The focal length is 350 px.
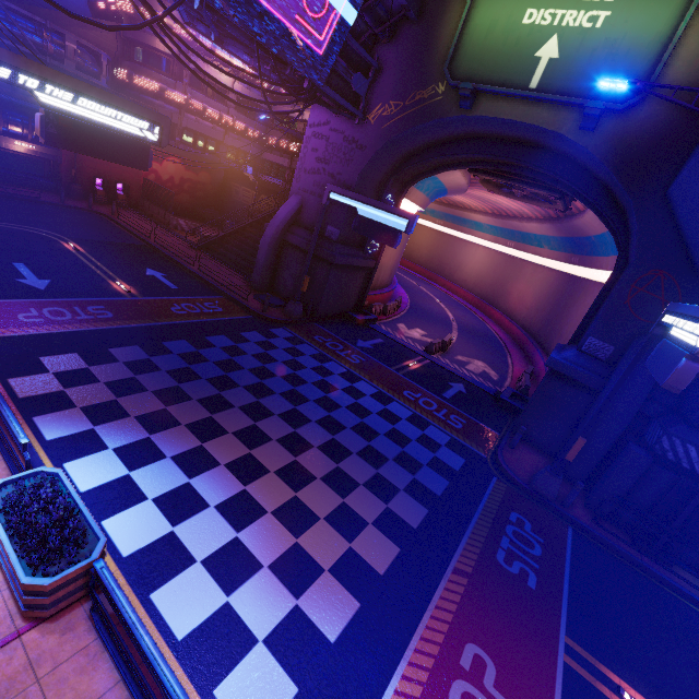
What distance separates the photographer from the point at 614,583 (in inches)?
388

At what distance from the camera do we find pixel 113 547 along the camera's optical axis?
21.1 feet

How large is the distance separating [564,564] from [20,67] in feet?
60.1

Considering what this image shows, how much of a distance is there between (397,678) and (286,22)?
1876 cm

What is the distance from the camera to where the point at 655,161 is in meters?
12.4

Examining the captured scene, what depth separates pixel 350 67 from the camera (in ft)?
55.3

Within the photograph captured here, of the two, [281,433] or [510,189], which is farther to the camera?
[510,189]

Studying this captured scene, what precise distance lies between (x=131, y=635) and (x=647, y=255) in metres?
17.6

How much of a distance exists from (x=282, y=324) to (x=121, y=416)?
1040 cm

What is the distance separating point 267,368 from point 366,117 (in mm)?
14068

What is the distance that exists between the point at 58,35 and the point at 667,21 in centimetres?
3438

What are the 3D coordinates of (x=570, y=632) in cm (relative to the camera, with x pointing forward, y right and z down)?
(800, 506, 648)

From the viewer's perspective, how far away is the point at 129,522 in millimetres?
6945

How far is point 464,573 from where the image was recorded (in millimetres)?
8477

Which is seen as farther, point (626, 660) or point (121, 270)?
point (121, 270)

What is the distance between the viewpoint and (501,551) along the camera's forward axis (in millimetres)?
9539

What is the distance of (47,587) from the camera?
4820 mm

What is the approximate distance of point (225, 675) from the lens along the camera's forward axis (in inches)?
211

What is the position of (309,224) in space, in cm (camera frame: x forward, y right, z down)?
(2120, -242, -759)

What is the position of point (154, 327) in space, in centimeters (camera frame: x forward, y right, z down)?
(1418, -791, -91)

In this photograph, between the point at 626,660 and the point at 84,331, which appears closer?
the point at 626,660

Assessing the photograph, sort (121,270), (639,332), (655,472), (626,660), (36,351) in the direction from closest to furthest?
(626,660) → (36,351) → (655,472) → (639,332) → (121,270)

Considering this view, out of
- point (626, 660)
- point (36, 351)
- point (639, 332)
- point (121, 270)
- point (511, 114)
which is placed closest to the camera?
point (626, 660)
